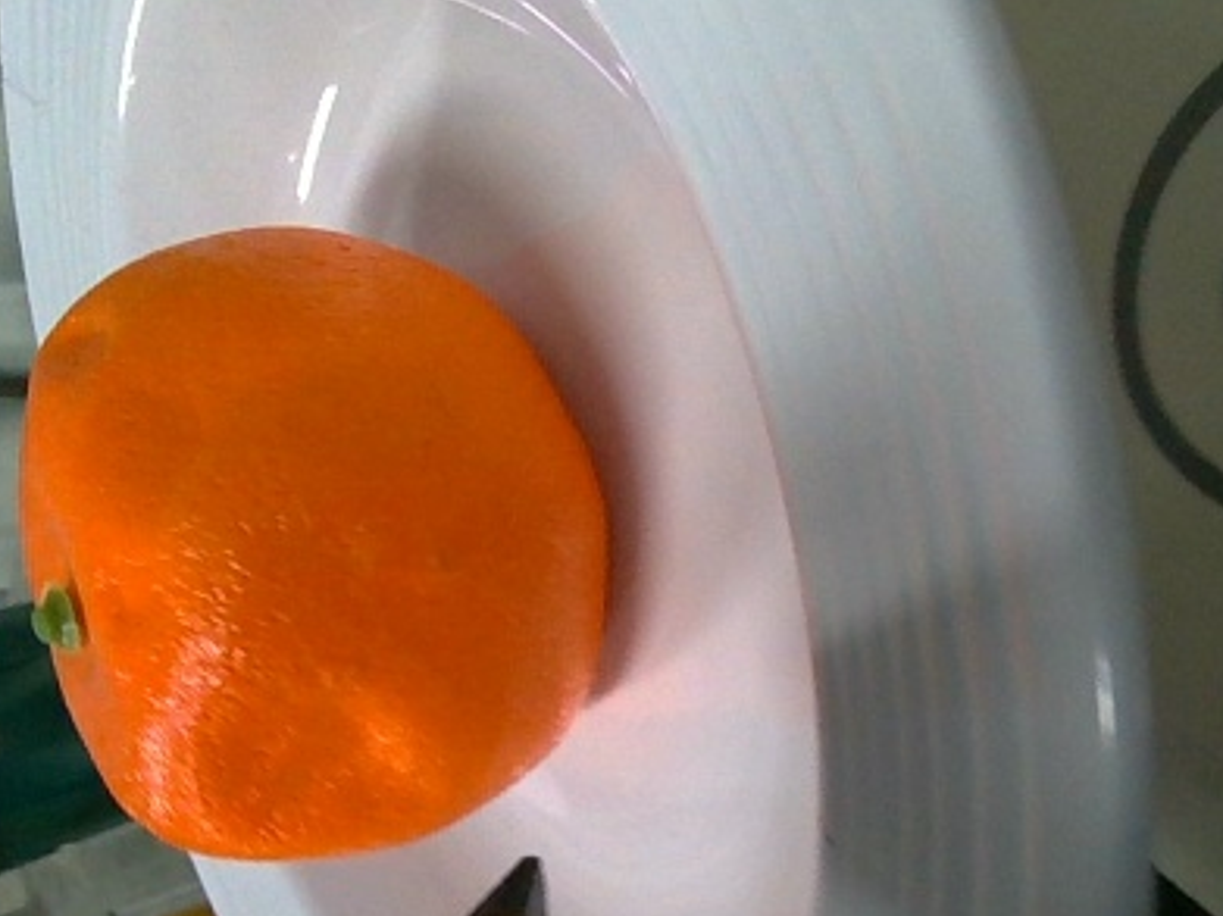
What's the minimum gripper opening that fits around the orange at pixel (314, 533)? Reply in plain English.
I'd estimate 6.4 cm.

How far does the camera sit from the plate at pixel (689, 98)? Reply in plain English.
8.6 cm or so.

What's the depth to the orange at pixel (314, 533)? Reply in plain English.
I'd estimate 12.1 cm.

